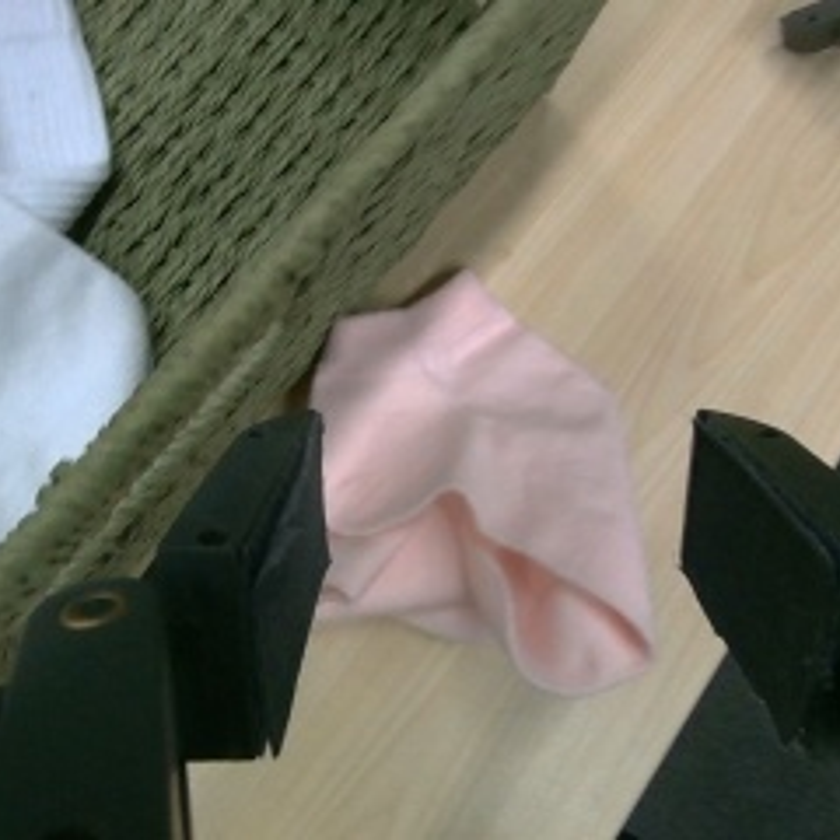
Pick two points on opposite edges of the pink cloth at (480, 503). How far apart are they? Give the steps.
Real size ≈ 12.0 cm
Edges: (473, 277), (485, 638)
Size in the image = √((485 - 473)² + (638 - 277)²) = 361 px
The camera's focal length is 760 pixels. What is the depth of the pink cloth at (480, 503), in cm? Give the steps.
Distance from the camera = focal length × real size / size in the image = 760 × 12.0 / 361 = 25.3 cm
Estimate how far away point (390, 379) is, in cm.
24.4
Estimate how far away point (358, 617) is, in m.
0.24
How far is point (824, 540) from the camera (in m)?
0.07
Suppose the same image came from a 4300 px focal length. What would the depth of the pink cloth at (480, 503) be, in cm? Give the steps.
Distance from the camera = focal length × real size / size in the image = 4300 × 12.0 / 361 = 142.9 cm
